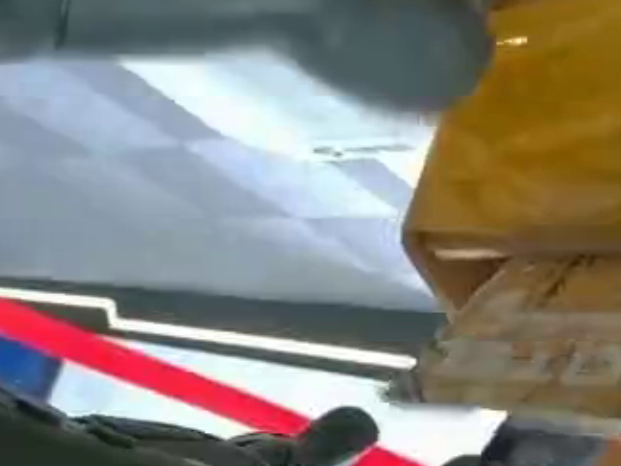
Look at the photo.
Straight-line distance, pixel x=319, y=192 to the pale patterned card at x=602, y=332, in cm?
~252.0 centimetres
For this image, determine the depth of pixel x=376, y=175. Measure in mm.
~2354 millimetres
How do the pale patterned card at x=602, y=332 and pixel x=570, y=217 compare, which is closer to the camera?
The pale patterned card at x=602, y=332
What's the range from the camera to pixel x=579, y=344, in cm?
~12.0 centimetres
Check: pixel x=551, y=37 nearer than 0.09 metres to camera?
No
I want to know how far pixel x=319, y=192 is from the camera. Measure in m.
~2.635 metres
